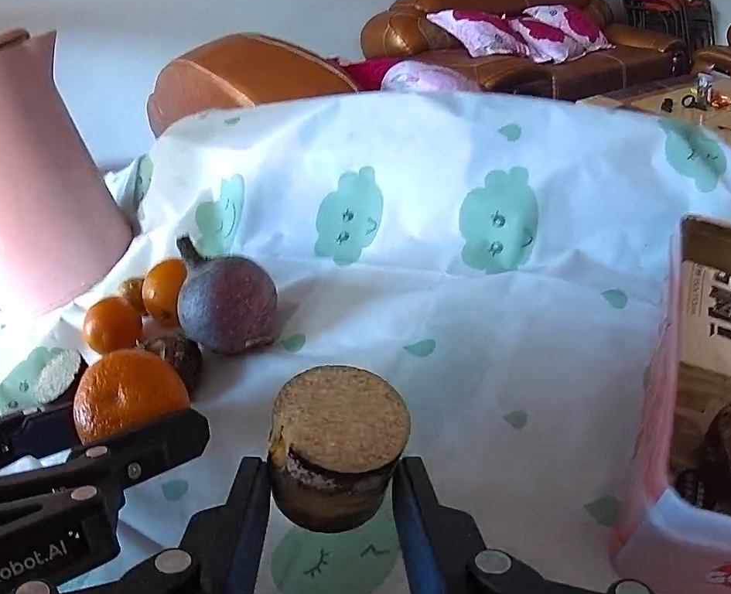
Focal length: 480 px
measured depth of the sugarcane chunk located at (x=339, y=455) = 10.4 centimeters
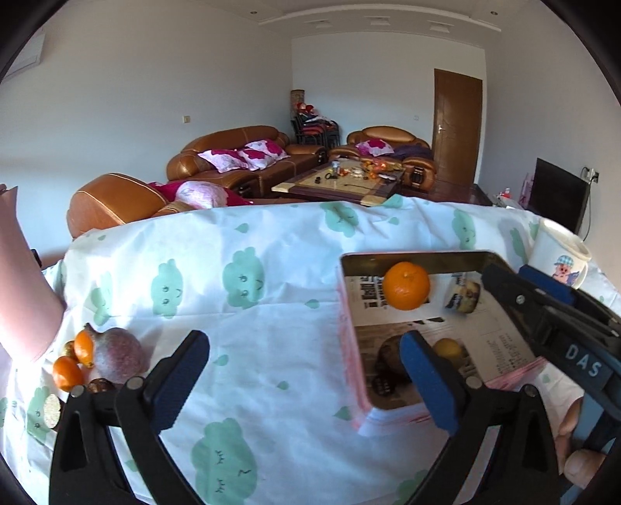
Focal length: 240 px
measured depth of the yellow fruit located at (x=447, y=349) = 14.8 centimeters
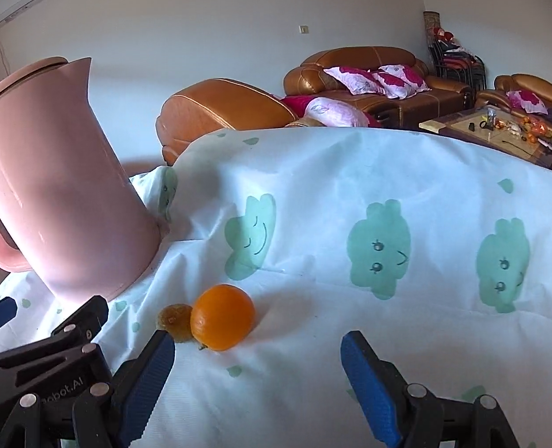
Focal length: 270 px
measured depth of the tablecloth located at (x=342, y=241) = 18.5 centimeters
